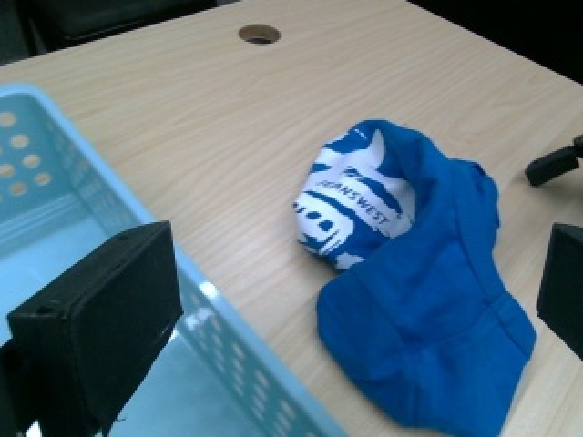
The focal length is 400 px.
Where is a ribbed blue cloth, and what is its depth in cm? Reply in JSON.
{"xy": [427, 334], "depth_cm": 20.9}
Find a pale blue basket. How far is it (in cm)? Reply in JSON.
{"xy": [35, 201], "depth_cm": 26.7}
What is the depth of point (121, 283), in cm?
7.2
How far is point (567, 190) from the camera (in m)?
0.355
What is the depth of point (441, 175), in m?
0.223
